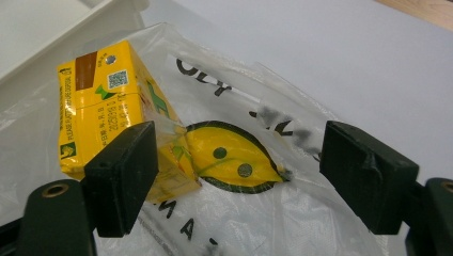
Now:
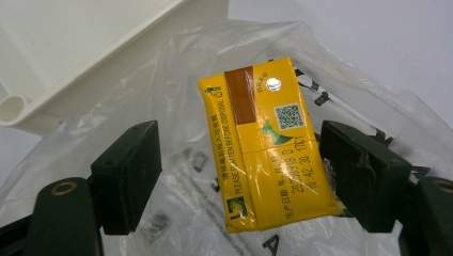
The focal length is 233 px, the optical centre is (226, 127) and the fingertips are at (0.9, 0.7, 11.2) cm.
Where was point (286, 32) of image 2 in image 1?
[153, 32]
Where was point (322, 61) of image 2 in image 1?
[193, 52]
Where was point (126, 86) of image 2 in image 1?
[36, 96]
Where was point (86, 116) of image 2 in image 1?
out of view
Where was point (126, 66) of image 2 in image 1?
[37, 79]
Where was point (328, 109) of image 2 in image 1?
[228, 98]
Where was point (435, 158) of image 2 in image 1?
[310, 123]
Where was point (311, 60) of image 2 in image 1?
[186, 53]
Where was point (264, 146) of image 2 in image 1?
[95, 102]
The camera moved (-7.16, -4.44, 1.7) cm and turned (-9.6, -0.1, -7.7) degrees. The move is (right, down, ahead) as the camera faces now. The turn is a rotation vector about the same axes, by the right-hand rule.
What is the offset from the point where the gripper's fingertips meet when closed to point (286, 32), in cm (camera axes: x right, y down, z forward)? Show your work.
In image 1: (153, 32)
Lens distortion: small
With the camera's turn undone = (153, 32) rotated by (9.6, 0.1, 7.7) degrees = (164, -27)
Parallax in x = 164 - 286 = -122 px
Pixels from centre = 164 - 226 = -62 px
Depth = (focal length · move right - pixels from centre · move ahead) / parallax = (233 · (-7.16) - (-62) · 1.7) / (-122) = (-1668.28 - (-105.4)) / (-122) = -1562.88 / (-122) = 12.8 cm
Right of the camera = (x - centre x) · depth / focal length = (286 - 226) · 12.8 / 233 = 3.3 cm
Down from the camera = (y - centre y) · depth / focal length = (32 - 127) · 12.8 / 233 = -5.2 cm
Offset = (right, down, depth) - fingertips = (3.3, -5.2, 12.8) - (0.9, 0.7, 11.2) = (2.4, -5.9, 1.6) cm
If I closed now, would that point be between the fingertips? no
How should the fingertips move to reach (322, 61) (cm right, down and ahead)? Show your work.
In image 1: (193, 52)
Lens distortion: small
With the camera's turn undone = (193, 52) rotated by (9.6, 0.1, 7.7) degrees = (205, 2)
Parallax in x = 205 - 322 = -117 px
Pixels from centre = 205 - 226 = -21 px
Depth = (focal length · move right - pixels from centre · move ahead) / parallax = (233 · (-7.16) - (-21) · 1.7) / (-117) = (-1668.28 - (-35.7)) / (-117) = -1632.58 / (-117) = 14.0 cm
Right of the camera = (x - centre x) · depth / focal length = (322 - 226) · 14.0 / 233 = 5.8 cm
Down from the camera = (y - centre y) · depth / focal length = (61 - 127) · 14.0 / 233 = -4.0 cm
Offset = (right, down, depth) - fingertips = (5.8, -4.0, 14.0) - (0.9, 0.7, 11.2) = (4.9, -4.7, 2.8) cm
If I closed now, would that point be between the fingertips? no
